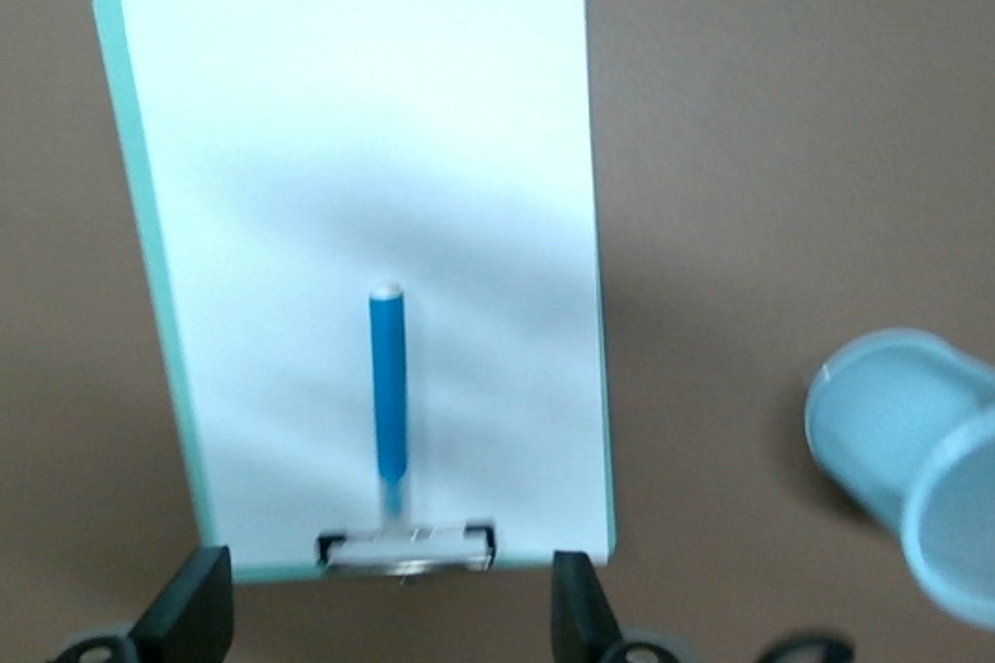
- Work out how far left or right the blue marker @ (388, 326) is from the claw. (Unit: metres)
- left by 0.014 m
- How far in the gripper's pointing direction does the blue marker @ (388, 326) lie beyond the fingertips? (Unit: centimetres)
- 19.2 cm
